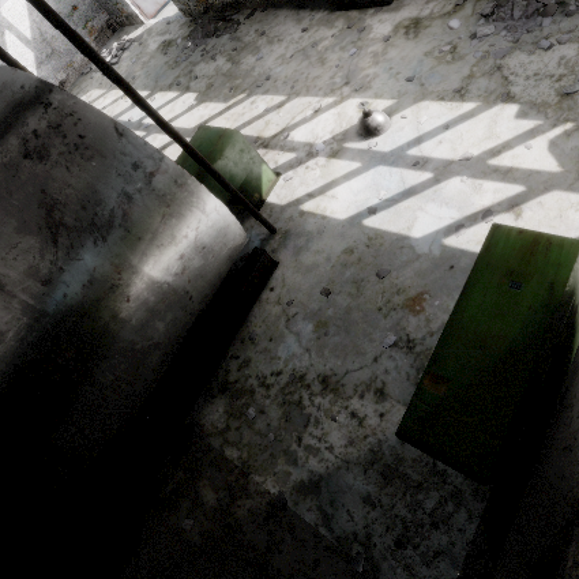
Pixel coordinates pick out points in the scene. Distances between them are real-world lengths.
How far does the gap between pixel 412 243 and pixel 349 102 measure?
136 inches

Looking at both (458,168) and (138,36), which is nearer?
(458,168)

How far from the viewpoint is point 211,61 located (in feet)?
37.0

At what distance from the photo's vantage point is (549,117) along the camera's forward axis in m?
5.34

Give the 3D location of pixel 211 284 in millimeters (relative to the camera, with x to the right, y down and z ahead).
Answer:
(-985, -89, 5924)

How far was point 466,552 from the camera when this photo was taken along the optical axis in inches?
155

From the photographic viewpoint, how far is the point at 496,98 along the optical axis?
594 centimetres

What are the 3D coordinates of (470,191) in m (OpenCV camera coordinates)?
(2.43, -1.32, 5.51)

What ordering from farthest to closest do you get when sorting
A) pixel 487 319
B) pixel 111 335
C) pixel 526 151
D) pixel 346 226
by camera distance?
pixel 346 226 → pixel 526 151 → pixel 111 335 → pixel 487 319

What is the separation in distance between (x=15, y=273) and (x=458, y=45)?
23.2ft

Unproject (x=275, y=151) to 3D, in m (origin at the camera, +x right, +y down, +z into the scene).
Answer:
(-0.22, -2.59, 8.13)

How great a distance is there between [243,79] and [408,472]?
9.00 metres

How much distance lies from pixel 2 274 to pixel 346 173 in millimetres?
4682

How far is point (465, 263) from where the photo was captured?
16.8 ft

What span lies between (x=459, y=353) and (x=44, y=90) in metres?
4.69

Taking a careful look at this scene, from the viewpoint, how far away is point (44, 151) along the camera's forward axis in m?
4.48

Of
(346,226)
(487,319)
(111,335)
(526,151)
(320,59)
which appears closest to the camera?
(487,319)

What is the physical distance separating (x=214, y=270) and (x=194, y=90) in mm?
7170

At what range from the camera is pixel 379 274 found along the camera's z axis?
5688mm

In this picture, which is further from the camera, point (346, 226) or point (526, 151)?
point (346, 226)

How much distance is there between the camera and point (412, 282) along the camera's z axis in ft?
17.7

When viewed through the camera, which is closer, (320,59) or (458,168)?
(458,168)

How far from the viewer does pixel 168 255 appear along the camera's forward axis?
504 centimetres
